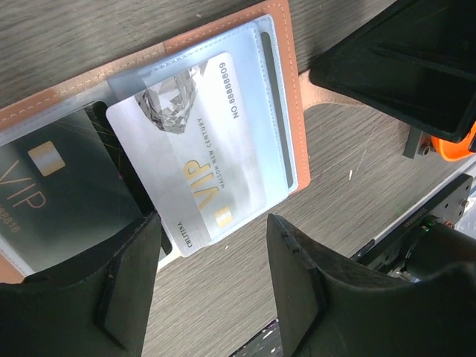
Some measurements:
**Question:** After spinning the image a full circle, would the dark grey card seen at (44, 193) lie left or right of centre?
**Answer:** left

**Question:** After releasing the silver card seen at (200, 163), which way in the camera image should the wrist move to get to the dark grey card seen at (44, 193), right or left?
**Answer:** left

